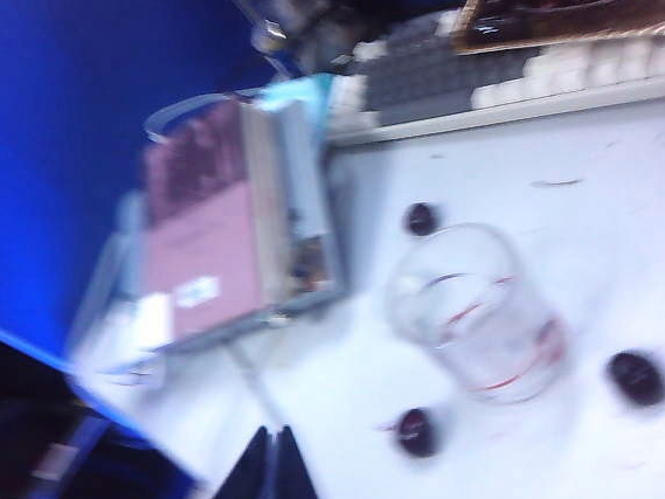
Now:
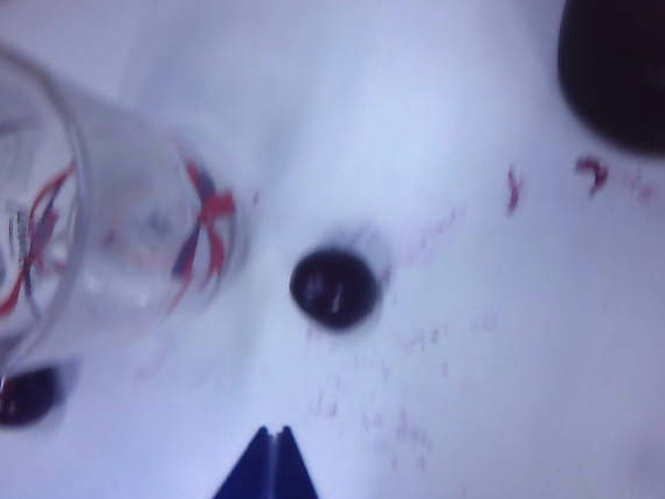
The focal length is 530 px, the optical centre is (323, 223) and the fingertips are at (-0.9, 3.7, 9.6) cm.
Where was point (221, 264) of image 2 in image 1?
[557, 361]
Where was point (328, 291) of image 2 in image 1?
[632, 368]
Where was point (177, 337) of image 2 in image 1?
[520, 415]
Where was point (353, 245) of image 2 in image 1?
[648, 359]
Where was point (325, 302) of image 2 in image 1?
[629, 376]
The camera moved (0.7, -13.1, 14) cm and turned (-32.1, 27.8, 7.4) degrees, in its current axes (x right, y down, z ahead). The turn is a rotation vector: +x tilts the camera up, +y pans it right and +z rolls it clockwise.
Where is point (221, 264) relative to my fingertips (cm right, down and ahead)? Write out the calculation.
Match in image 1: (557, 361)
Lens distortion: small
With the camera's turn undone = (557, 361) rotated by (32.1, -27.8, -7.4) degrees = (278, 38)
Shift in y = 38 - 264 = -226 px
Pixels from centre = 38 - 223 = -185 px
Depth = (focal length * move down - pixels from centre * move ahead) / shift = (530 * (-13.1) - (-185) * 14) / (-226) = (-6943 - (-2590)) / (-226) = -4353 / (-226) = 19.3 cm
Right of the camera = (x - centre x) * depth / focal length = (221 - 323) * 19.3 / 530 = -3.7 cm
Down from the camera = (y - centre y) * depth / focal length = (264 - 223) * 19.3 / 530 = 1.5 cm
From the fingertips = (right, down, depth) - fingertips = (-3.7, 1.5, 19.3) - (-0.9, 3.7, 9.6) = (-2.8, -2.2, 9.7) cm
Between the fingers? no
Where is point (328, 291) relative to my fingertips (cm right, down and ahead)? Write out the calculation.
Match in image 1: (632, 368)
Lens distortion: small
With the camera's turn undone = (632, 368) rotated by (32.1, -27.8, -7.4) degrees = (339, 38)
Shift in y = 38 - 291 = -253 px
Pixels from centre = 38 - 223 = -185 px
Depth = (focal length * move down - pixels from centre * move ahead) / shift = (530 * (-13.1) - (-185) * 14) / (-253) = (-6943 - (-2590)) / (-253) = -4353 / (-253) = 17.2 cm
Right of the camera = (x - centre x) * depth / focal length = (328 - 323) * 17.2 / 530 = 0.2 cm
Down from the camera = (y - centre y) * depth / focal length = (291 - 223) * 17.2 / 530 = 2.2 cm
From the fingertips = (right, down, depth) - fingertips = (0.2, 2.2, 17.2) - (-0.9, 3.7, 9.6) = (1.1, -1.5, 7.6) cm
Between the fingers? no
